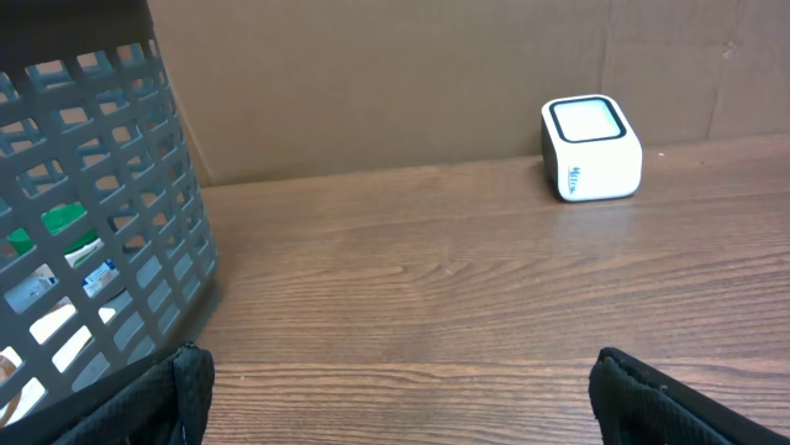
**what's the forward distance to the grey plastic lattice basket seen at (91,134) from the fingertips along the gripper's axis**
173 mm

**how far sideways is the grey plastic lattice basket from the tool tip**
left: 187 mm

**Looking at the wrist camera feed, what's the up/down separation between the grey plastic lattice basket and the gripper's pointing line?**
up: 14 mm

